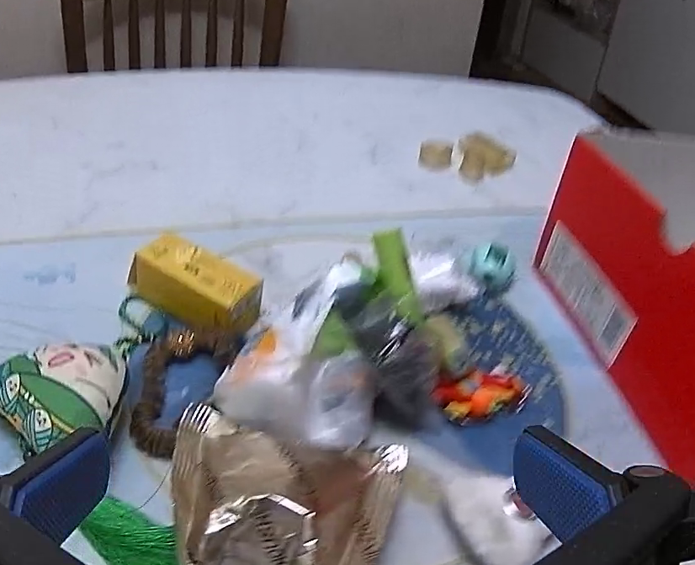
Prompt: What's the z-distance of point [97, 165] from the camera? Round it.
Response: 50 centimetres

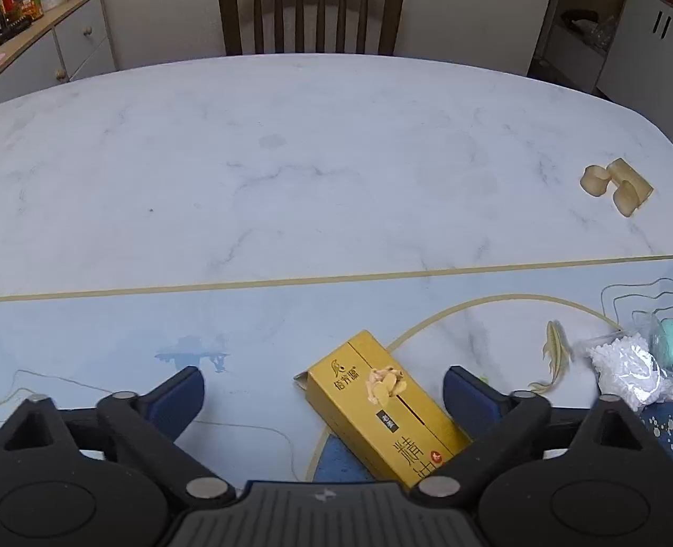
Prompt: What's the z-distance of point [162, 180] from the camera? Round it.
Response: 25 centimetres

